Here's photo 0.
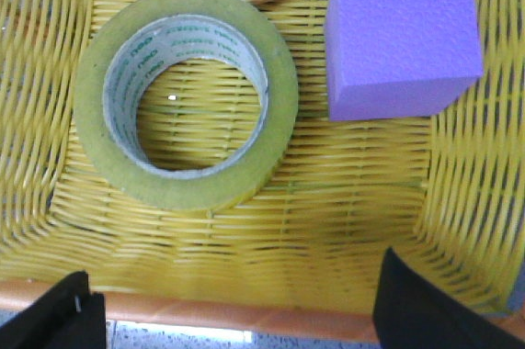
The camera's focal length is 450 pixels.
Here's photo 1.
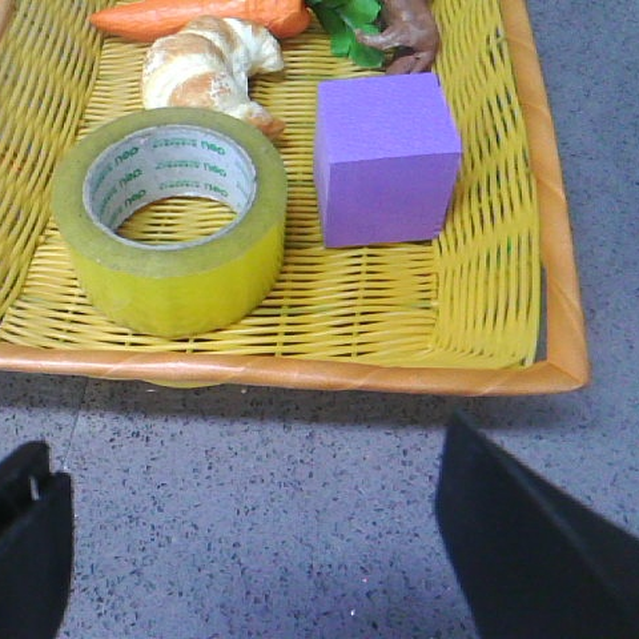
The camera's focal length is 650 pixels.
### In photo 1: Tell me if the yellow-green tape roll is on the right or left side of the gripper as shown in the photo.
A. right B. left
B

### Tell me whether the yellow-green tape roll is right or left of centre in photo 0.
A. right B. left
B

